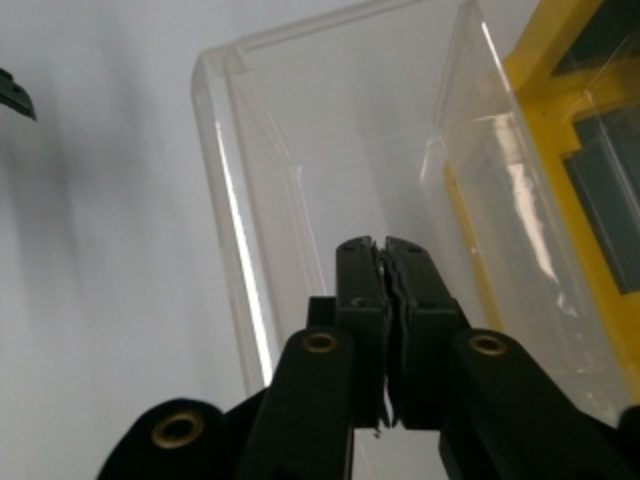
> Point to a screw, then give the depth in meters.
[489, 345], 0.07m
